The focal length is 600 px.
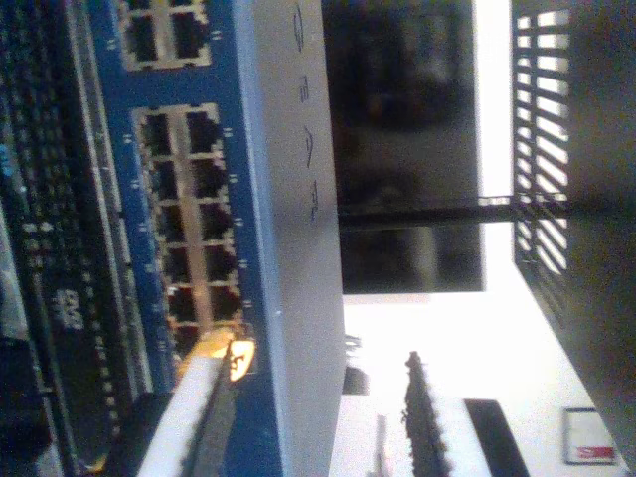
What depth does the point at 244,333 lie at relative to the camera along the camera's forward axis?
20.0 centimetres

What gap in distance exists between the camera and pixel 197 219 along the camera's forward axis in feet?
0.63

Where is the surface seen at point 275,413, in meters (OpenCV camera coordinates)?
(-0.017, 0.061, 0.207)

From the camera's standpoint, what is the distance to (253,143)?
0.18m

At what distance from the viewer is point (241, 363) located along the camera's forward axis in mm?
202

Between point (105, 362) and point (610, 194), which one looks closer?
point (105, 362)

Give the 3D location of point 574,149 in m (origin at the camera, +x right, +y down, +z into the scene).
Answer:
(0.159, -0.056, 0.390)

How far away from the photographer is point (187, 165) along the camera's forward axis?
186mm

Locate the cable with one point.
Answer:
[236,359]

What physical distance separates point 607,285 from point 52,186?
280mm

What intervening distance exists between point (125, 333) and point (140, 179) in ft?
0.16

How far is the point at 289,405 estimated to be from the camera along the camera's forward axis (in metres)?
0.22

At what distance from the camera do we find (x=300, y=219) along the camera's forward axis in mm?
252

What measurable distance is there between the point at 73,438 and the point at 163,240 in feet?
0.25

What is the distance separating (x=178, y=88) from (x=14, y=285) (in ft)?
0.26

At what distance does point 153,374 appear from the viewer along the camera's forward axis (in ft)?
0.68

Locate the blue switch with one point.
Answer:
[289,199]

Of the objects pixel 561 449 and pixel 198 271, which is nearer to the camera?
pixel 198 271

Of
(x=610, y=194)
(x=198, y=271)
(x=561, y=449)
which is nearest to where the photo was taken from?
(x=198, y=271)
